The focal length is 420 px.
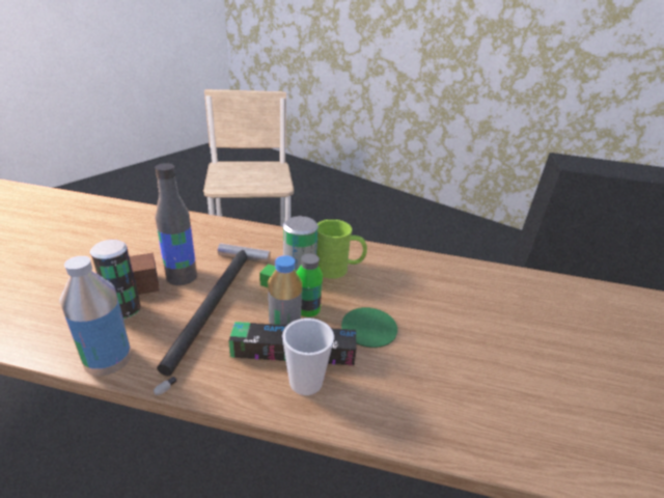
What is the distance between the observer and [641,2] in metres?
2.083

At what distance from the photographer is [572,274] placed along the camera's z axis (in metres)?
1.583

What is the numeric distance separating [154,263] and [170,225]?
0.089 metres

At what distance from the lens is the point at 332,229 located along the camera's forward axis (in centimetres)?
87.6

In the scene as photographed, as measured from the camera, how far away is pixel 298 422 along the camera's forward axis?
1.885ft

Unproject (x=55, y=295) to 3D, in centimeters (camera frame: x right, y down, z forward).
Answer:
(-50.4, 8.4, 76.2)

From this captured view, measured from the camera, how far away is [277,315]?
683 mm

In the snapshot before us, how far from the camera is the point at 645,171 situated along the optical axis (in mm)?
1433

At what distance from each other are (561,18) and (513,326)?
2.270 metres

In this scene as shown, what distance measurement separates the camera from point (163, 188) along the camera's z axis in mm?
715

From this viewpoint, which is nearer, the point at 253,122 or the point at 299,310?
the point at 299,310

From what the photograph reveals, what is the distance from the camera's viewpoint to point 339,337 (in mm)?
664

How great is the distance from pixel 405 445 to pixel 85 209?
930mm

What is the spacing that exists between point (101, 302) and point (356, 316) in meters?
0.409

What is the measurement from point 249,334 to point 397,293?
1.045 ft

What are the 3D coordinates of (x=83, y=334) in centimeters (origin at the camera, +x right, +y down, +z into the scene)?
(-34.1, 11.7, 57.4)

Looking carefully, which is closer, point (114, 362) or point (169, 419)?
point (114, 362)

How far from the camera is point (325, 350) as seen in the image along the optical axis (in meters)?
0.562

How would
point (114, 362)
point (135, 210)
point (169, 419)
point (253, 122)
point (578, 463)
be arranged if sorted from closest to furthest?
1. point (578, 463)
2. point (114, 362)
3. point (135, 210)
4. point (169, 419)
5. point (253, 122)

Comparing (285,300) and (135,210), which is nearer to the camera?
(285,300)

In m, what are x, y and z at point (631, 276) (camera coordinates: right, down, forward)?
(1.100, 0.101, 1.536)

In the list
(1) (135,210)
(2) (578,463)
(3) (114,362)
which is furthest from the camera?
(1) (135,210)

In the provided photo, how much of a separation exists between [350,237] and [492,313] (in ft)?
1.015
